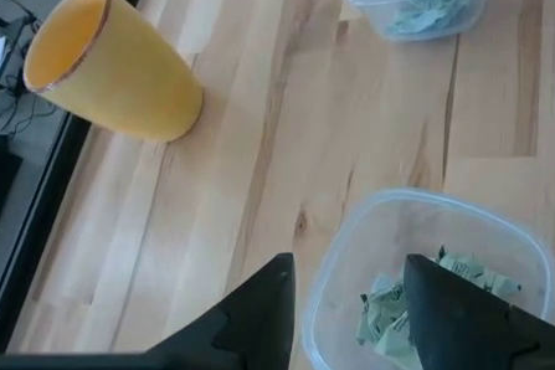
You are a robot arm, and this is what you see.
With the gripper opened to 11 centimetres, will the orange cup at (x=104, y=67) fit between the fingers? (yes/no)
Yes
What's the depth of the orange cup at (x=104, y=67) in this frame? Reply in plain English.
Its depth is about 25.1 centimetres.
